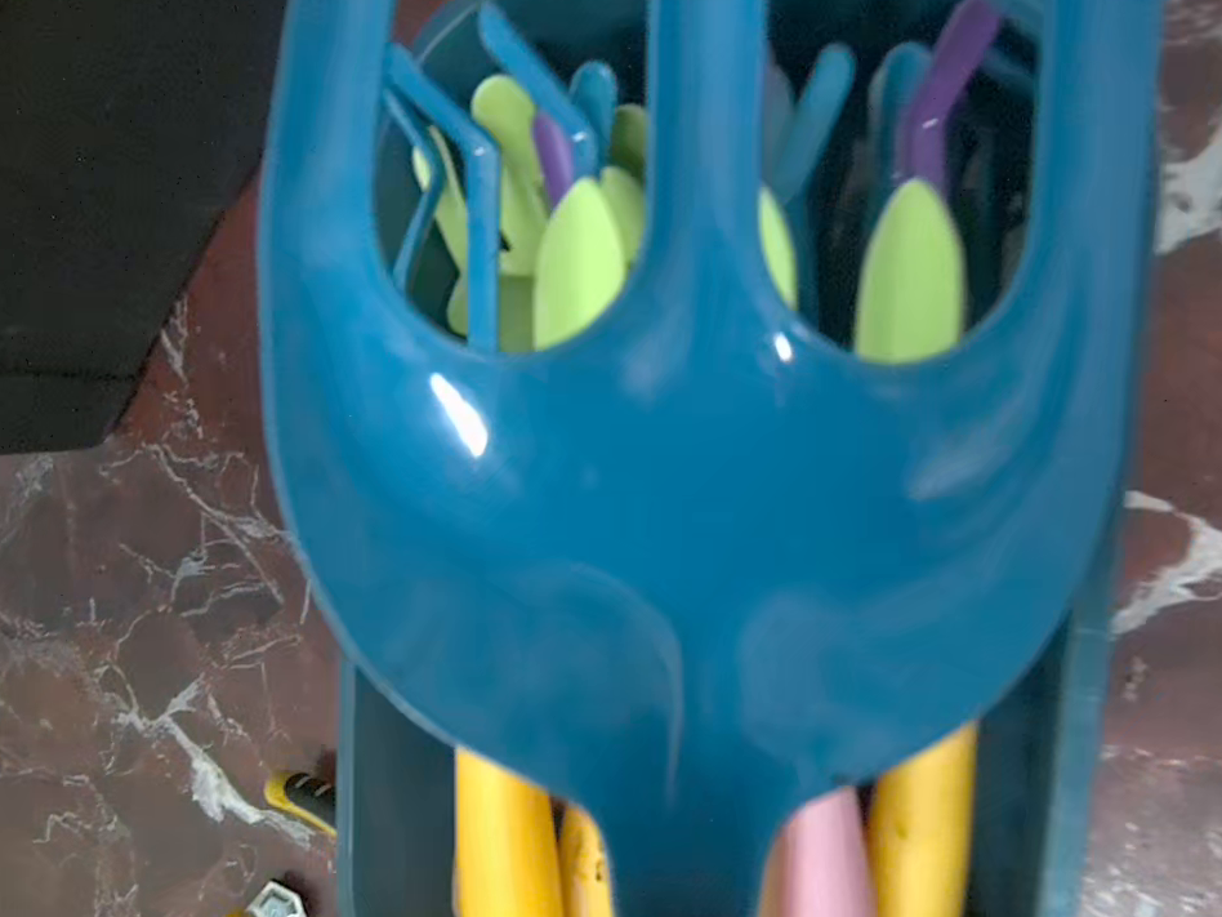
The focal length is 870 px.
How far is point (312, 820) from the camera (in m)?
0.296
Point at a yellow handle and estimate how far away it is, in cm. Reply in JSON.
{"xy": [507, 814], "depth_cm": 20.0}
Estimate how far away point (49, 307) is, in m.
0.287
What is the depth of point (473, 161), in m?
0.182
